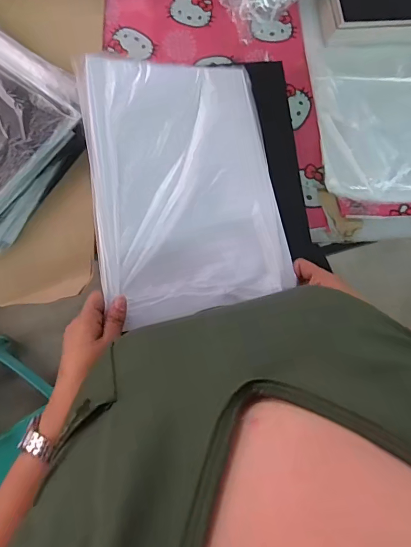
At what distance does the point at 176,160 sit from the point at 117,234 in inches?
5.43

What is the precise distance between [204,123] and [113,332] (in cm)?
31.8

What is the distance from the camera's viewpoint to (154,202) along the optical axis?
0.467 metres

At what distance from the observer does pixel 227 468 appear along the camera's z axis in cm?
23.1

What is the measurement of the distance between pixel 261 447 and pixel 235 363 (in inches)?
2.70

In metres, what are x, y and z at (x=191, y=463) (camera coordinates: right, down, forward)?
(-0.010, 0.099, 0.231)

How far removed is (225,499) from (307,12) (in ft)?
2.556

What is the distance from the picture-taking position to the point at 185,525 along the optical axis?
0.675ft

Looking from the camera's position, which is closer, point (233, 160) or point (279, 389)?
point (279, 389)

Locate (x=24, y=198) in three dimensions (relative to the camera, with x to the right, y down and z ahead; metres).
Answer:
(-0.285, -0.122, 0.542)

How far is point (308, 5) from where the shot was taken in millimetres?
648

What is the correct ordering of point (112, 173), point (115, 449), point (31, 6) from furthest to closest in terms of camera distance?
point (31, 6) > point (112, 173) > point (115, 449)

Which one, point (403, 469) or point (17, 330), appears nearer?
point (403, 469)

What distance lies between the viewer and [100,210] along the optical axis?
1.411 ft

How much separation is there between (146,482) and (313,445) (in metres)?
0.093

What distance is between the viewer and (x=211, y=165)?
0.499 m

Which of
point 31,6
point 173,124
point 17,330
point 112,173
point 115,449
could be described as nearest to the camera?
point 115,449

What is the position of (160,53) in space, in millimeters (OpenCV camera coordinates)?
(-82, -404, 598)

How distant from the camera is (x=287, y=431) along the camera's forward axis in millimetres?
247

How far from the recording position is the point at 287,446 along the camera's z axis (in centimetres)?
23.9

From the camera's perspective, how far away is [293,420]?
0.252 m

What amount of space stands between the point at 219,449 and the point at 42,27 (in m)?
0.760

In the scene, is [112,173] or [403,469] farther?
[112,173]
